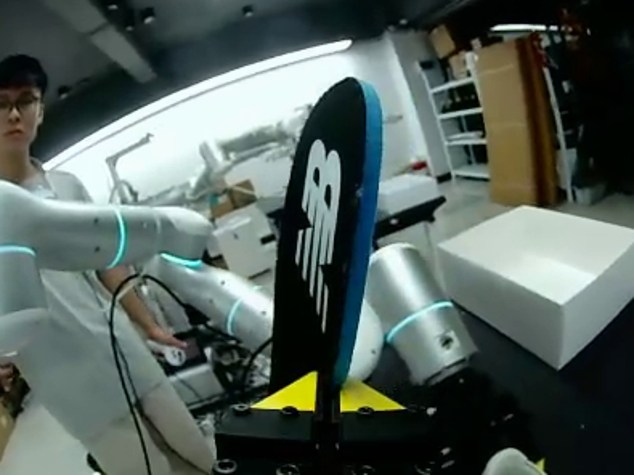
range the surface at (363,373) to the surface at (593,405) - 367 millimetres.
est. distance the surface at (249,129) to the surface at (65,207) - 1204 millimetres.
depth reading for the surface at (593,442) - 281 millimetres.
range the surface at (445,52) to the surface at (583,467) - 5084 millimetres.
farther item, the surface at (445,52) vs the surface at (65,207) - The surface at (445,52).
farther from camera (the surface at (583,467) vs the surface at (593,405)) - The surface at (593,405).
